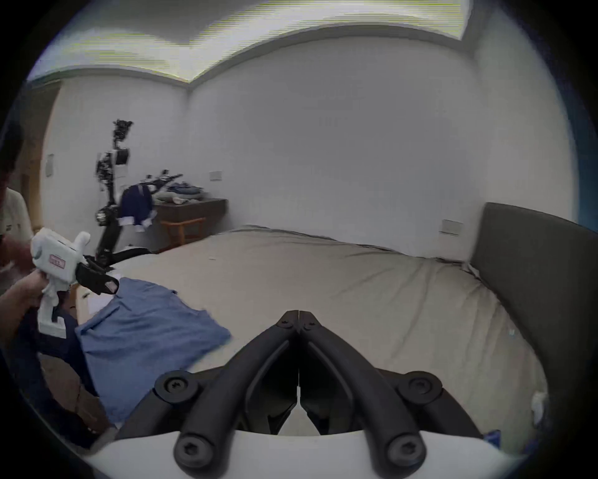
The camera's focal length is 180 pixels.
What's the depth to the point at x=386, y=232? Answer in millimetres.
The point at x=386, y=232 sits about 1193 mm away.
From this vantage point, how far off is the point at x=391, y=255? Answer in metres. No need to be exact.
1.11 m from the camera.
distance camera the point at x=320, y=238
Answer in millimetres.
Roughly 1368 mm.
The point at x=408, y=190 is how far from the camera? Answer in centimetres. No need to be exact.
105 cm.
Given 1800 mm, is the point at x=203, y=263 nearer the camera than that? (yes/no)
Yes.
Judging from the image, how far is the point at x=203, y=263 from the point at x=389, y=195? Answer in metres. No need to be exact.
Close to 1.24 m.
